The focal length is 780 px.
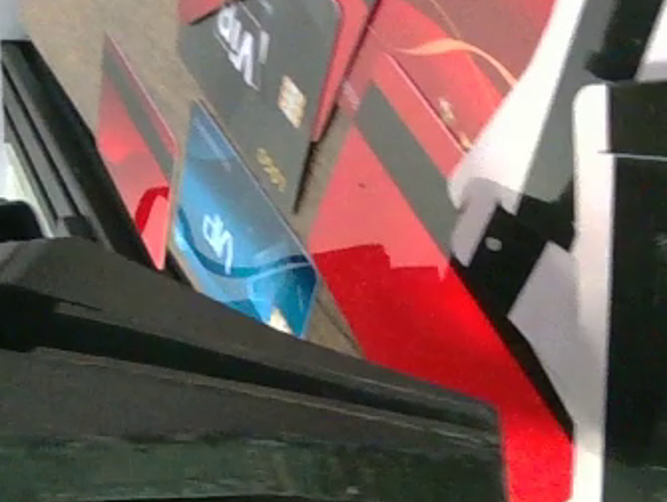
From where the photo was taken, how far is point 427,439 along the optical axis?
10.1 centimetres

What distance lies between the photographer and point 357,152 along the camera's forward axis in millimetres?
164

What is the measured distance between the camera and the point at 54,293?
11.4cm

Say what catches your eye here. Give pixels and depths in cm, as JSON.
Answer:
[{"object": "light blue card", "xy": [235, 226], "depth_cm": 22.3}, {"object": "dark card", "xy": [271, 26], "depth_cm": 19.0}]

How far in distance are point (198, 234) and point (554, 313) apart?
0.154m

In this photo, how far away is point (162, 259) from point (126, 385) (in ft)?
0.618

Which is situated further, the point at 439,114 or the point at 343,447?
the point at 439,114

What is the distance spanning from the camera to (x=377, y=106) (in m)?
0.156

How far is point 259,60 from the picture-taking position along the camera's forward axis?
197 millimetres

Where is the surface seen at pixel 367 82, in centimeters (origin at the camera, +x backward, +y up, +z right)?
(-15.8, 3.3, 0.7)

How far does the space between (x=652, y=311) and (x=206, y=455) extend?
6.1 centimetres

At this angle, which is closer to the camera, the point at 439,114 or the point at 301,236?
the point at 439,114

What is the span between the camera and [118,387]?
9.9cm

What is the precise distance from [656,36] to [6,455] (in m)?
0.094

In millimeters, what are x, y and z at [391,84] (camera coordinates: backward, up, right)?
(-151, 31, 11)

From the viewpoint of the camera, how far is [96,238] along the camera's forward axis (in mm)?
365

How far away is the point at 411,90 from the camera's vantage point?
0.146m

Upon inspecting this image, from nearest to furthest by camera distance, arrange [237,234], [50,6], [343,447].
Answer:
[343,447] → [237,234] → [50,6]
